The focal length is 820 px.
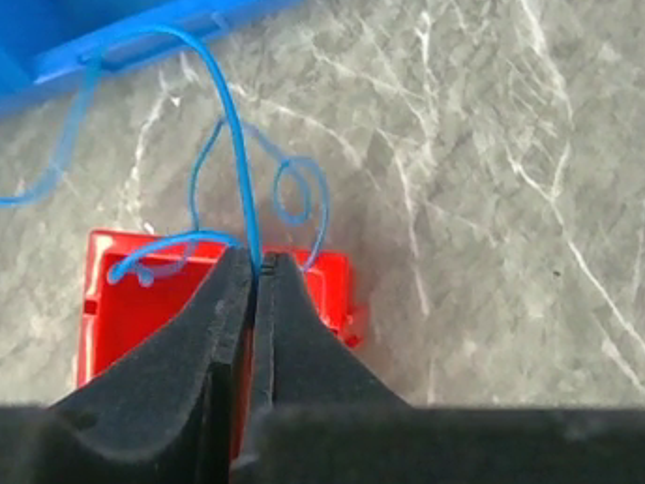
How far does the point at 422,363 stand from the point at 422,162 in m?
0.101

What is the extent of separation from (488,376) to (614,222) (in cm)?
9.7

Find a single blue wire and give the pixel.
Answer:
[239, 141]

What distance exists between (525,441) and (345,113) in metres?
0.398

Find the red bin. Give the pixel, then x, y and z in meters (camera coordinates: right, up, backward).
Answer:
(128,314), at (-0.092, -0.034, -0.388)

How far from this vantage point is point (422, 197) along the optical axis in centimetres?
41.7

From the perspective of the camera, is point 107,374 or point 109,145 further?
point 109,145

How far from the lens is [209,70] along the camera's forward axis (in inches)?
17.26

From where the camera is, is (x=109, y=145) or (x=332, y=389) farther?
(x=109, y=145)

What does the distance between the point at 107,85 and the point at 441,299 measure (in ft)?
0.716

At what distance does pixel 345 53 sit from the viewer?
0.423 meters

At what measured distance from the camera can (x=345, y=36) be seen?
1.388ft

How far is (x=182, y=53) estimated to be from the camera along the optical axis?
0.442m

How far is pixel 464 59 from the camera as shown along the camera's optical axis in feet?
1.348

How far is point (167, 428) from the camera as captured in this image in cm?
7.1

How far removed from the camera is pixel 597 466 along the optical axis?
33 millimetres

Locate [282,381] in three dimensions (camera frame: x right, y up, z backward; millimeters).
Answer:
(-4, -14, -86)

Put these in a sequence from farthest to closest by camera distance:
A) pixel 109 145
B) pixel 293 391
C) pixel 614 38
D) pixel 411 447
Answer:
pixel 109 145
pixel 614 38
pixel 293 391
pixel 411 447

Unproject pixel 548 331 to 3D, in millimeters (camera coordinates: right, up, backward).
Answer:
(110, -42, -407)
